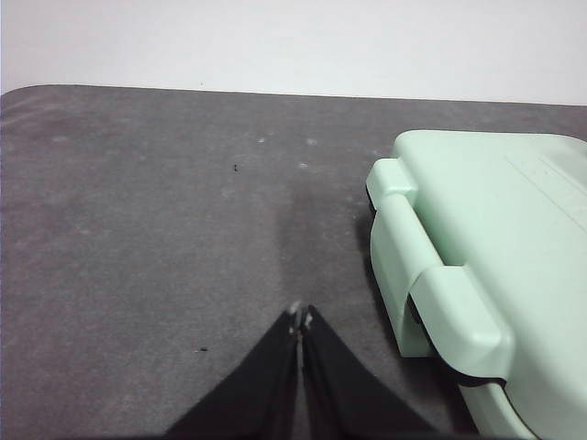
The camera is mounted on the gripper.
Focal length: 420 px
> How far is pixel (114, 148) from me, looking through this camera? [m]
Close to 0.469 m.
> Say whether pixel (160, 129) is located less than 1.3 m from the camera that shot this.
Yes.
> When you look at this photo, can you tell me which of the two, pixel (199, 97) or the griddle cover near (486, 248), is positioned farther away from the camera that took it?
Pixel (199, 97), it's more distant.
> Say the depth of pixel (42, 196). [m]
It's 0.376 m away.
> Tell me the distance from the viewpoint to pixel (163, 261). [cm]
It's about 31.3 cm away.
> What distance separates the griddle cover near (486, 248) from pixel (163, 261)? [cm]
Looks like 22.2 cm.
